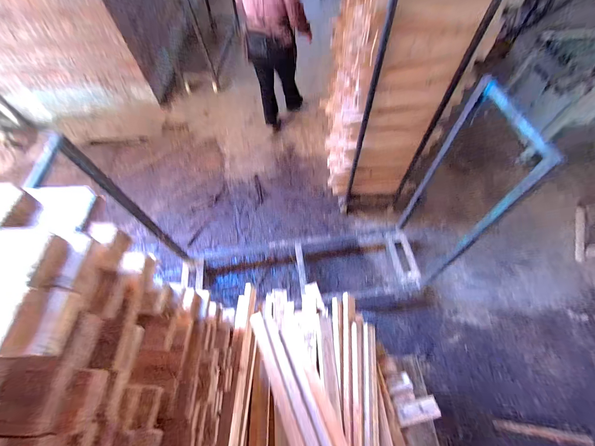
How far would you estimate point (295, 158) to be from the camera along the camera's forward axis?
97.90 inches

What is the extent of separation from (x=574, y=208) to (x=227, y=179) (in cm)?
278.8

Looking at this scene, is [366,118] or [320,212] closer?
[366,118]

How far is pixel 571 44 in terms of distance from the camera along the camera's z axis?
1812 mm

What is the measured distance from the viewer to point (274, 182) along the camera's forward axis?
2.363 m

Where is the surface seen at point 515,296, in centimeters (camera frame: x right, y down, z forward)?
(147.8, 50.3, 175.9)

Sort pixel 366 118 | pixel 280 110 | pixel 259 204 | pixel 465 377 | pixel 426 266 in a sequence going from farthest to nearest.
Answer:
pixel 280 110 > pixel 259 204 > pixel 426 266 > pixel 465 377 > pixel 366 118

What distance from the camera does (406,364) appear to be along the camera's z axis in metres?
1.192

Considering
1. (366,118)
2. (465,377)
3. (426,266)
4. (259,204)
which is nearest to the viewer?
(366,118)

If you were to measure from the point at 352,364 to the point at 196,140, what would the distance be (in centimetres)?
250.2

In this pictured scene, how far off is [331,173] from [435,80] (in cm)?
85.5

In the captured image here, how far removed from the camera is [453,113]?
1.304 meters

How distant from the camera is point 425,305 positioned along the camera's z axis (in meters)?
1.726

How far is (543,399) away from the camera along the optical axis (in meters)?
1.488

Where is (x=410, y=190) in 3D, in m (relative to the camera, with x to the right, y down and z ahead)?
(0.788, -0.227, 1.802)

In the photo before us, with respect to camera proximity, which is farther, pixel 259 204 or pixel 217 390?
pixel 259 204

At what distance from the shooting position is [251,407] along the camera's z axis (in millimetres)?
769

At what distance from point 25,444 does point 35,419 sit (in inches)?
0.68

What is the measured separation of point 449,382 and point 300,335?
1.253 metres

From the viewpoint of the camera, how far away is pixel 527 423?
1436 millimetres

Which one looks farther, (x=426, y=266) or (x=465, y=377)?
(x=426, y=266)

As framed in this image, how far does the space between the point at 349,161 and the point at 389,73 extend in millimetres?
565

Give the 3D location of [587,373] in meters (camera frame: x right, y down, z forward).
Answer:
(1.722, 0.896, 1.540)
